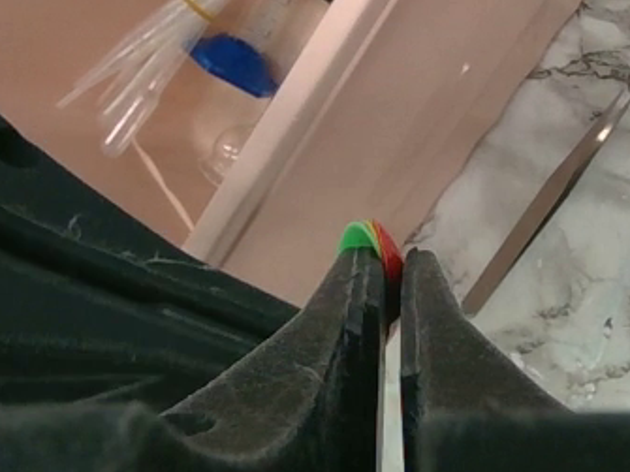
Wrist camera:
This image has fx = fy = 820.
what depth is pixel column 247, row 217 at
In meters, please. 0.262 m.
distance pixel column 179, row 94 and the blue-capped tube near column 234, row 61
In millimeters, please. 62 mm.
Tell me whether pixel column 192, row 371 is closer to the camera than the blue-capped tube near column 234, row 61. Yes.
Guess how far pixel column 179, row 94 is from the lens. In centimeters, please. 47.1 cm.
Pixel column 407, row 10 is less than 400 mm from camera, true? Yes.
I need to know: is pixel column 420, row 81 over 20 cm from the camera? Yes.
